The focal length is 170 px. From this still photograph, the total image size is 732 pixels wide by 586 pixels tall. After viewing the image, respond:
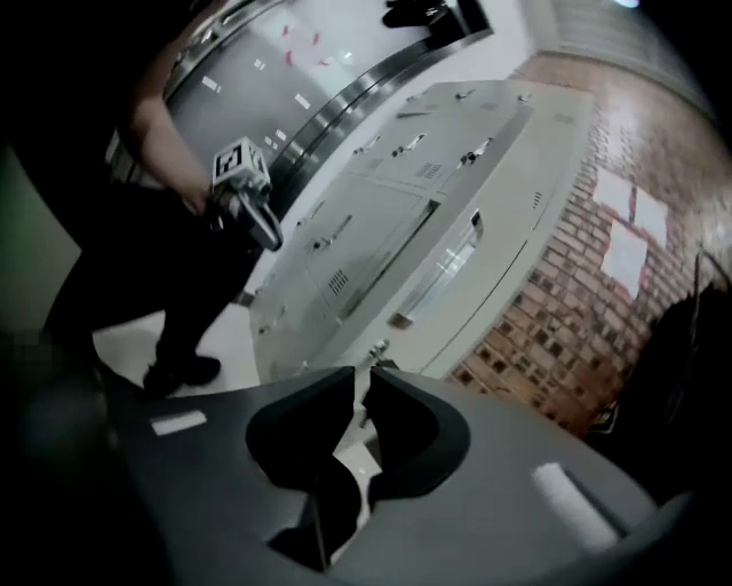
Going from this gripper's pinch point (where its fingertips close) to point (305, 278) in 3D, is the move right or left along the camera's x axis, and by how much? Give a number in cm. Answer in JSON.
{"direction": "left", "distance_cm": 23.9}

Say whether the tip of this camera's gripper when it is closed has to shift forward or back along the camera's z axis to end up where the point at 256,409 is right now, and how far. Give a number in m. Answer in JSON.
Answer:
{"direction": "back", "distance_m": 0.059}

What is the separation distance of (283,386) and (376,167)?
2.906 feet

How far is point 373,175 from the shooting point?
0.690m

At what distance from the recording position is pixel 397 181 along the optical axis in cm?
57.8

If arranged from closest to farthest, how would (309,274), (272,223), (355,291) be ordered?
(272,223), (355,291), (309,274)

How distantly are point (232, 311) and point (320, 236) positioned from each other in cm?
70.9

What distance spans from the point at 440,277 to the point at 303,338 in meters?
0.471

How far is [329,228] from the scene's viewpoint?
2.353 ft

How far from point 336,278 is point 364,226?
0.688ft

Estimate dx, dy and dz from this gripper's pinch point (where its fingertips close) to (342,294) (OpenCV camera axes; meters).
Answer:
(-0.066, -0.040, 0.422)

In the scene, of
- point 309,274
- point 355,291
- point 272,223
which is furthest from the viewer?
point 309,274

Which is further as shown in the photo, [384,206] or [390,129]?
[390,129]

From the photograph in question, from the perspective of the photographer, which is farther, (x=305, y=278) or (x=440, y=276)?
(x=305, y=278)

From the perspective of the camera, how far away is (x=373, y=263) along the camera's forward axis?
19.69 inches

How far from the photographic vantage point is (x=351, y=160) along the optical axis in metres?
0.863

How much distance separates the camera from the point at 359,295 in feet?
1.593

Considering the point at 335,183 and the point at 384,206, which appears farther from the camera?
the point at 335,183

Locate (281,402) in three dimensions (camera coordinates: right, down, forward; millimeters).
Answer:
(-32, 43, 55)

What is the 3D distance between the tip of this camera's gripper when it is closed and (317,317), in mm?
479

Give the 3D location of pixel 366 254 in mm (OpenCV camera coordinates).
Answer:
(1, -111, 530)

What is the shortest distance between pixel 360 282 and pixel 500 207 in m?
0.419

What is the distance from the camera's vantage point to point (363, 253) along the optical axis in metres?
0.541

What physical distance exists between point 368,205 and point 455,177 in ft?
1.054

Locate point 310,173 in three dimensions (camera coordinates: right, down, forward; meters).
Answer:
(-0.304, -0.640, 0.815)

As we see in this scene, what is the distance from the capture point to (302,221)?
0.901 m

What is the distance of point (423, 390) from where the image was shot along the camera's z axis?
6.8cm
